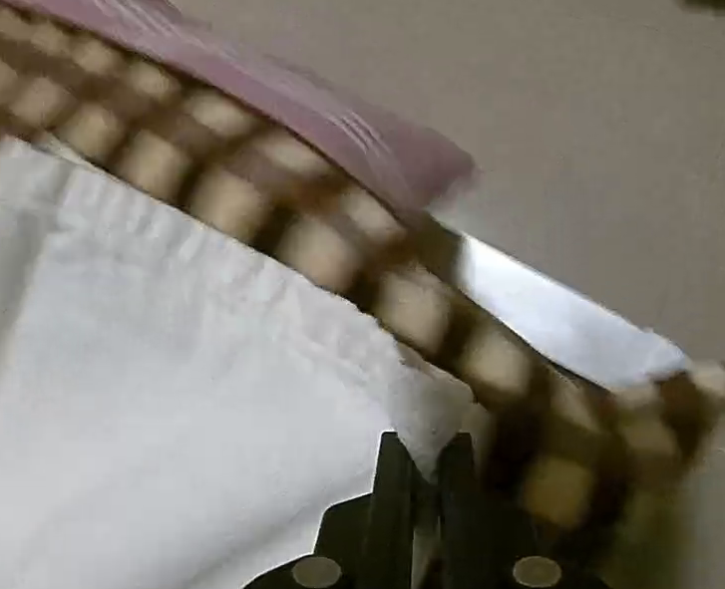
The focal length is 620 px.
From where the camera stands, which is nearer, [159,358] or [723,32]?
[159,358]

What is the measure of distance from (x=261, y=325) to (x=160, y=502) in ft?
0.201

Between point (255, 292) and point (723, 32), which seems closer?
point (255, 292)

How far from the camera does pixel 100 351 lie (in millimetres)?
180

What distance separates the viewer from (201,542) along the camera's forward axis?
0.519 ft

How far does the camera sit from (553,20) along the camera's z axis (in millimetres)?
259

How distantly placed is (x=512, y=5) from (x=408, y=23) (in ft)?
0.166

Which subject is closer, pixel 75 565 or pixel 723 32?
pixel 75 565

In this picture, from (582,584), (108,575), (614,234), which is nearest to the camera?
(582,584)

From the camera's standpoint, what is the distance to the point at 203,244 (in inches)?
6.69

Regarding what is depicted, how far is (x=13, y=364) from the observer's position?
190 millimetres

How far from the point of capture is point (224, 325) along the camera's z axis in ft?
0.549

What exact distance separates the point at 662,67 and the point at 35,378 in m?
0.290

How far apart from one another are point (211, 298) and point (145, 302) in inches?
0.93

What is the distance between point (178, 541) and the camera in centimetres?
16.0

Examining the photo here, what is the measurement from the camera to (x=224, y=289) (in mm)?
167

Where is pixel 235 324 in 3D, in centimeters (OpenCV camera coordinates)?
(-3.5, 0.8, 16.6)

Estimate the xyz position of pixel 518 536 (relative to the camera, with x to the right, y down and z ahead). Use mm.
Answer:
(23, 37, 87)

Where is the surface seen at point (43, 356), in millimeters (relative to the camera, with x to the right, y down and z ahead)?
(-108, 20, 186)

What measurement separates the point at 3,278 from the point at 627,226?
0.246m

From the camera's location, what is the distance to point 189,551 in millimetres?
158

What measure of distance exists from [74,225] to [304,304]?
8.7cm

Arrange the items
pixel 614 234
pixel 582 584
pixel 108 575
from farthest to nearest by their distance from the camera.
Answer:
pixel 614 234
pixel 108 575
pixel 582 584
